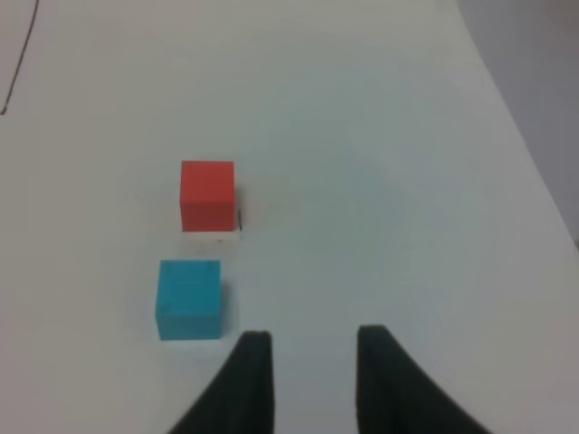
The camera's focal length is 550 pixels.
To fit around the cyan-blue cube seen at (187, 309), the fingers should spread 4.0 cm.
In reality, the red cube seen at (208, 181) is 4.0 cm wide.
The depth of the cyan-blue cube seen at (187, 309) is 35.3 cm.
